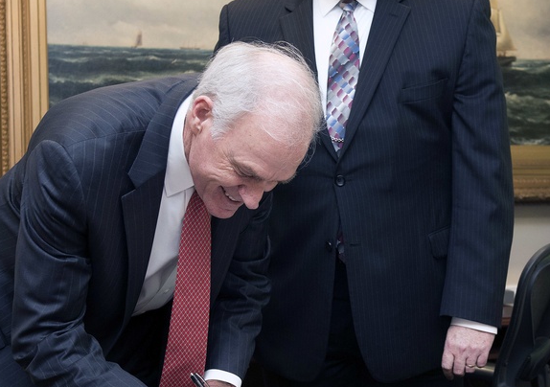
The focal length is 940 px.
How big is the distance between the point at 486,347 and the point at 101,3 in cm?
194

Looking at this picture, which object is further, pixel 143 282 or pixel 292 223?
pixel 292 223

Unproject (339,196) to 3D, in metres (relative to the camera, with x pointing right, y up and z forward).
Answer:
(0.15, -0.01, 2.12)

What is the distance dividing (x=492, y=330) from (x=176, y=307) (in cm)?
78

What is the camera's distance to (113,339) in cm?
180

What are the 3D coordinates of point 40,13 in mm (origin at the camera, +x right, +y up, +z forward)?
(-806, 621, 3279)

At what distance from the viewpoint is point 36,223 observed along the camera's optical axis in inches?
62.1

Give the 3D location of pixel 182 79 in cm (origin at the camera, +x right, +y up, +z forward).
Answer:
(-18, 22, 181)

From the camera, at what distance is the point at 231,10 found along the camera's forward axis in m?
2.39

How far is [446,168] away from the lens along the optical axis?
222 cm

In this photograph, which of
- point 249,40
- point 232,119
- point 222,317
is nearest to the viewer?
point 232,119

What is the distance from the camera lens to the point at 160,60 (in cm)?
341

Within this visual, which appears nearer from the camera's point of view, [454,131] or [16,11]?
[454,131]

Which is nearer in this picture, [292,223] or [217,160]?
[217,160]

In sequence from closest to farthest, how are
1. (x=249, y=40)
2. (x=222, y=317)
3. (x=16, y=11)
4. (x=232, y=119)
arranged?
(x=232, y=119), (x=222, y=317), (x=249, y=40), (x=16, y=11)

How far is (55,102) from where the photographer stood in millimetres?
3354

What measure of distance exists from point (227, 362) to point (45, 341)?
381mm

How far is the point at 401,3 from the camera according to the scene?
223 centimetres

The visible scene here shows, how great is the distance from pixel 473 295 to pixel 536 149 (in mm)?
1799

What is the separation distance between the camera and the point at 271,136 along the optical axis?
1.51 metres

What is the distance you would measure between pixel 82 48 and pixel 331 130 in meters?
1.47

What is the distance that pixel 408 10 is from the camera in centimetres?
221

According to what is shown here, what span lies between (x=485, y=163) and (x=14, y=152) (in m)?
1.78
